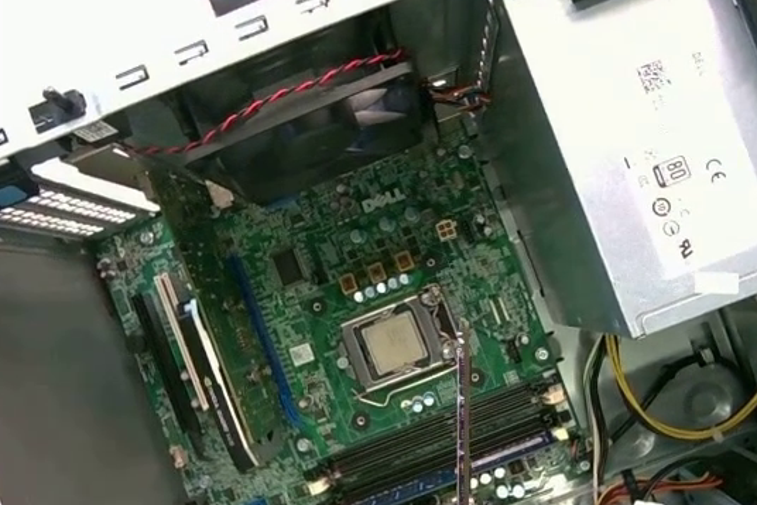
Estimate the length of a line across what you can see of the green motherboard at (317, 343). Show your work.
True size ≈ 24.3 cm
Opposite edges: (151, 399), (523, 274)
Apparent size = sqrt((523 - 151)^2 + (399 - 274)^2) = 392 px
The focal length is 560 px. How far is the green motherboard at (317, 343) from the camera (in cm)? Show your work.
Distance from the camera = focal length * true size / apparent size = 560 * 24.3 / 392 = 34.7 cm
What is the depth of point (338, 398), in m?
0.34
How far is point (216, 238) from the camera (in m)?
0.33
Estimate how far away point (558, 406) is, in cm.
34.0
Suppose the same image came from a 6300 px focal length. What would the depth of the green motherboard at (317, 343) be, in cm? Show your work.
Distance from the camera = focal length * true size / apparent size = 6300 * 24.3 / 392 = 390.5 cm
